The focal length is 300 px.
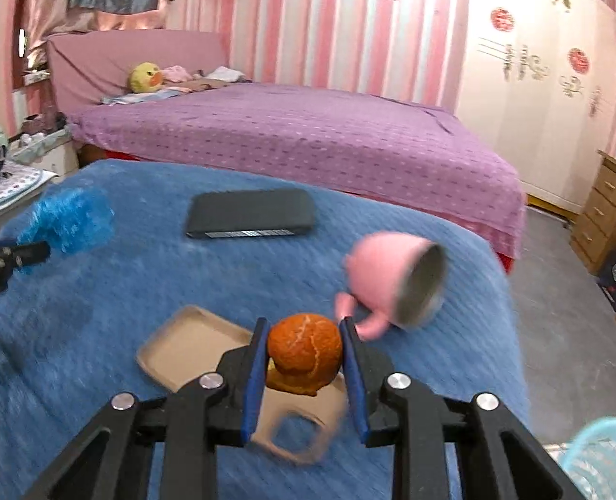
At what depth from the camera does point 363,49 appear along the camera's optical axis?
2.285 m

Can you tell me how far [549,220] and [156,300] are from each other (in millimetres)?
2668

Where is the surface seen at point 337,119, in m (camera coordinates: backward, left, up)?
(-1.029, -0.109, 0.482)

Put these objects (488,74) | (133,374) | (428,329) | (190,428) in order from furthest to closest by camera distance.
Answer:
(488,74) > (428,329) > (133,374) > (190,428)

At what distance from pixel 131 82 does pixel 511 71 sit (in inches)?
106.29

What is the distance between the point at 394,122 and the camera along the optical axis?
3.718 ft

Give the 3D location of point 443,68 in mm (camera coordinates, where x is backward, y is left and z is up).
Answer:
(-2176, -1253, 1665)

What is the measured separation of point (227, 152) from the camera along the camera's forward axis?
3.285 ft

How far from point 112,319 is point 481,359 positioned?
33.2 cm

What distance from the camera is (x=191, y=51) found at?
2.081 meters

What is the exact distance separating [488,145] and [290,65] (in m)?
1.964

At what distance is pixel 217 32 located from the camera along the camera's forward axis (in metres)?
2.416

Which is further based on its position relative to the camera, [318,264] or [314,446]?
[318,264]

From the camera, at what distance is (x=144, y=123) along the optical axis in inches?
41.03

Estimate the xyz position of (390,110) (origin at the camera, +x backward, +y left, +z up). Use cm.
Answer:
(-151.9, -47.3, 79.4)

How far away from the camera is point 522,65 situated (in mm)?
1471

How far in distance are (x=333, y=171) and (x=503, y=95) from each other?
5.936ft

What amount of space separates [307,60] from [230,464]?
3.044m

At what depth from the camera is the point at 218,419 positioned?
0.062 m

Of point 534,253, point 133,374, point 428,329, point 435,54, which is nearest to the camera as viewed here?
point 133,374

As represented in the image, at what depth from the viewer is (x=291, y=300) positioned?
271 millimetres

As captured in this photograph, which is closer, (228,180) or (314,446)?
(314,446)

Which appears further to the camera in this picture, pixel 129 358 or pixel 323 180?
pixel 323 180
